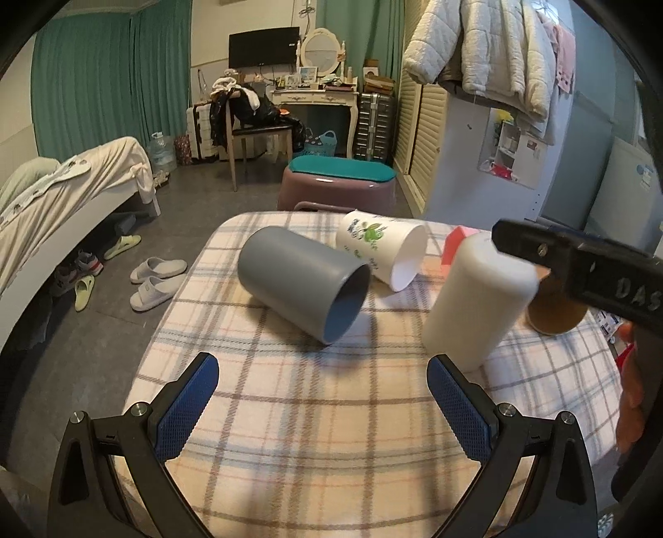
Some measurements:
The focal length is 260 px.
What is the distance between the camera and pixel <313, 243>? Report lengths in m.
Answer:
0.20
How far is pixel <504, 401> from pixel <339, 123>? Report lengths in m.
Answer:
2.42
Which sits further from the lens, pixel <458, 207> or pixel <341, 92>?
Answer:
pixel <341, 92>
